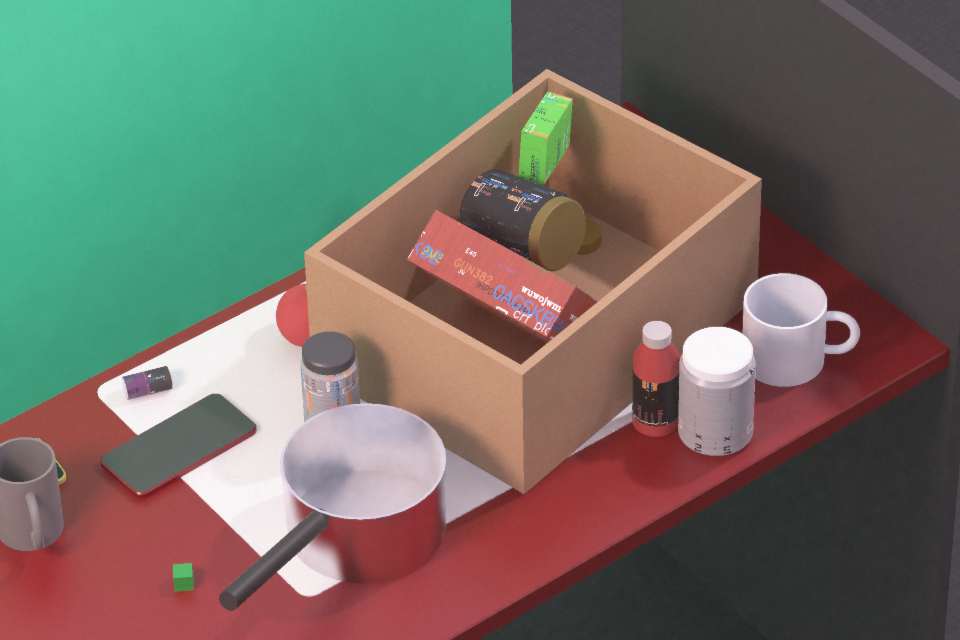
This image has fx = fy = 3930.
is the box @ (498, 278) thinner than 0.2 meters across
Yes.
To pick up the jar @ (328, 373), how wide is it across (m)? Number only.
0.06
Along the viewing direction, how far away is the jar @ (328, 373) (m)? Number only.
4.09
